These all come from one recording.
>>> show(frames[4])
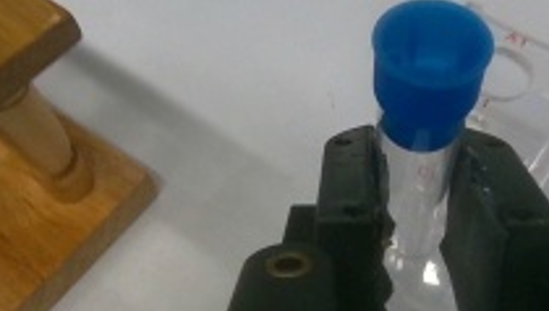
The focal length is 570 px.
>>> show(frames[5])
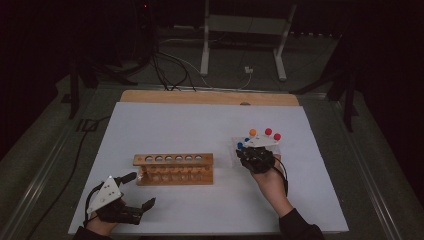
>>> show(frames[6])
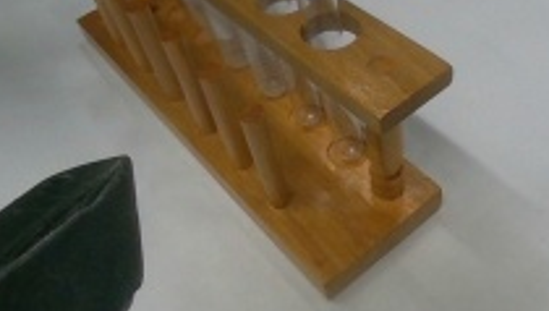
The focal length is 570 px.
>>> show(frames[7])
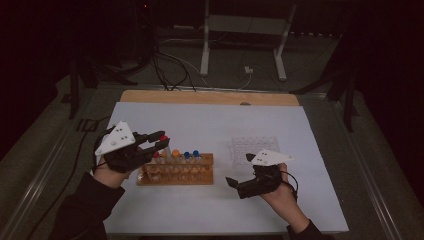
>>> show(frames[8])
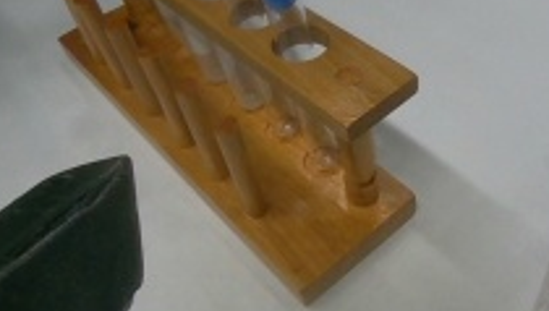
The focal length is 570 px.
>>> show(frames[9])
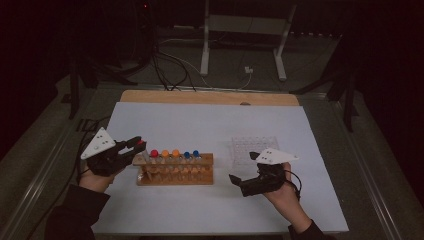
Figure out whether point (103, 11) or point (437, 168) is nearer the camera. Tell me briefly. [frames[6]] That would be point (437, 168).
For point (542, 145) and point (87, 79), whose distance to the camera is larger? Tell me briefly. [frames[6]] Point (87, 79) is deeper.
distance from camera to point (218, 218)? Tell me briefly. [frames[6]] Around 27.0 cm.
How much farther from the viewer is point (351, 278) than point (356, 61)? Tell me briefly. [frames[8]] 3.8 cm, approximately.
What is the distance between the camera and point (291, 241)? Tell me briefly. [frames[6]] Maybe 23.7 cm.
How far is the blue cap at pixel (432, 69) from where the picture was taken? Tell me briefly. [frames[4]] I'd estimate 6.9 cm.
